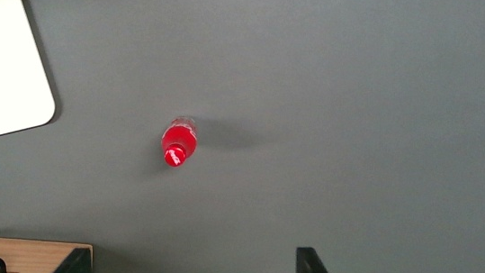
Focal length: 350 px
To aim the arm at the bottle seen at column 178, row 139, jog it 3.8 cm left and 0.5 cm up.
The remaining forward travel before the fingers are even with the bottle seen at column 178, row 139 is 32.9 cm.
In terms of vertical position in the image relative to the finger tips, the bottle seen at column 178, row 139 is further up.
